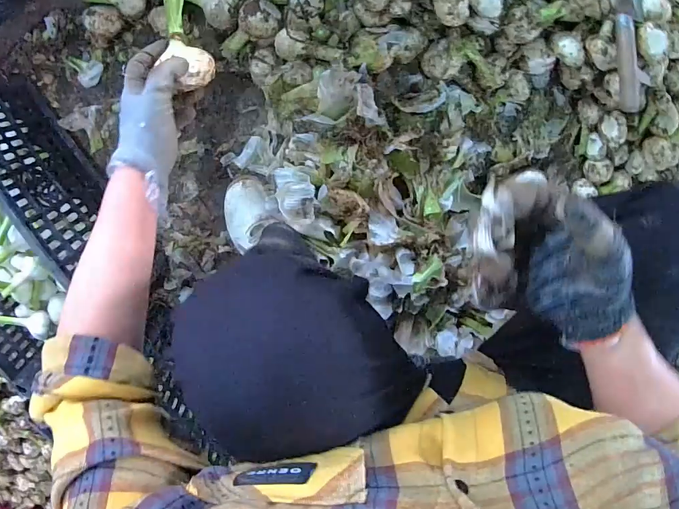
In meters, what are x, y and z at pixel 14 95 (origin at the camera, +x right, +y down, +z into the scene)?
(-0.533, -0.248, 0.490)

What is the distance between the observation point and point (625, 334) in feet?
0.838

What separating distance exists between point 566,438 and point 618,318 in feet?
0.312

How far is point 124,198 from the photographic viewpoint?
30.8cm

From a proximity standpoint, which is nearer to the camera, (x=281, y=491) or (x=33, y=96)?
(x=281, y=491)

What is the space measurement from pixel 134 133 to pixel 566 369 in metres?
0.466

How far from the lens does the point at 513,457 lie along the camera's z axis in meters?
0.226

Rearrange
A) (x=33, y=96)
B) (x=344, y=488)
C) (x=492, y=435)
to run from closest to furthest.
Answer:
(x=344, y=488) → (x=492, y=435) → (x=33, y=96)

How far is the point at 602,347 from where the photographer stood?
0.874ft

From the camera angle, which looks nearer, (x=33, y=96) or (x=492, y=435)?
(x=492, y=435)

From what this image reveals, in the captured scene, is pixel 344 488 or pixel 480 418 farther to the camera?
pixel 480 418

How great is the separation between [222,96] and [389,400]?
1.579 ft

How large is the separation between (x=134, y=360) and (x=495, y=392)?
31.0 centimetres

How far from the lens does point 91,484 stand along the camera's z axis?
0.189 m

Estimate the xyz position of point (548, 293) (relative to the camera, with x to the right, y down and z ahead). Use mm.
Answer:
(158, 34, 284)

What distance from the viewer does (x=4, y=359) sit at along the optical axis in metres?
0.509

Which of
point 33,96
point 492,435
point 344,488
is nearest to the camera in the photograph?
point 344,488

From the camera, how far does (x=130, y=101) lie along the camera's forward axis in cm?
32.1

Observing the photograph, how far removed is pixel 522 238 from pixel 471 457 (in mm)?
153

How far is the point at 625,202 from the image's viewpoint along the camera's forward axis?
283 mm

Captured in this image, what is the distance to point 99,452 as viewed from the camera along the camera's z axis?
0.202m

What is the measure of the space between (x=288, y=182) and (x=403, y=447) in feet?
1.240

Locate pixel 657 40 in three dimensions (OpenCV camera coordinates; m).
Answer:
(0.439, -0.250, 0.373)
